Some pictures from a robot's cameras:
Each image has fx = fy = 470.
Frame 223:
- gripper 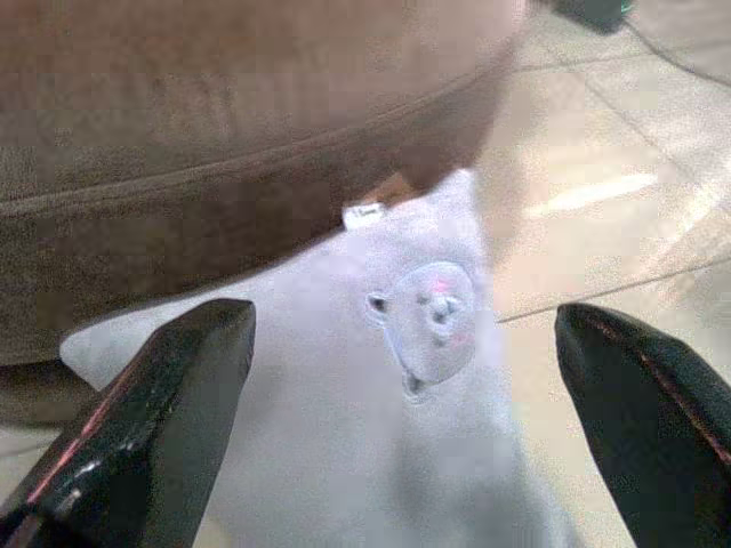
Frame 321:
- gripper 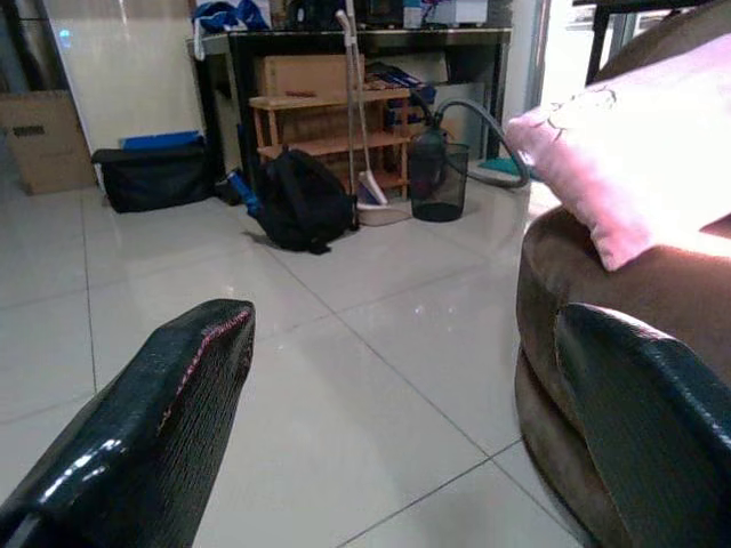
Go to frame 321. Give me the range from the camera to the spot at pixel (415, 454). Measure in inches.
Relative to the camera, the spot at pixel (415, 454) sits at a depth of 31.8 in.
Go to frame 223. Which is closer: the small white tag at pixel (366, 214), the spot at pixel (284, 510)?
When the small white tag at pixel (366, 214) and the spot at pixel (284, 510) are compared by distance to the camera, the closer is the spot at pixel (284, 510).
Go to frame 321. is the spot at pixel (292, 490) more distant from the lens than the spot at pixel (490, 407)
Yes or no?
No.
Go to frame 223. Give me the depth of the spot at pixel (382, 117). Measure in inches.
The distance between the lens and the spot at pixel (382, 117) is 11.0 in.
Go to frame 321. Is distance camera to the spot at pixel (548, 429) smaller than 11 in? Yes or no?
No.
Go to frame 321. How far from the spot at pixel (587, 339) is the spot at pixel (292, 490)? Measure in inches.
The estimated distance from the spot at pixel (587, 339) to the spot at pixel (292, 490) is 30.0 in.
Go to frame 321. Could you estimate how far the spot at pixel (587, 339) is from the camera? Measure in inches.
Relative to the camera, the spot at pixel (587, 339) sits at a depth of 3.6 in.
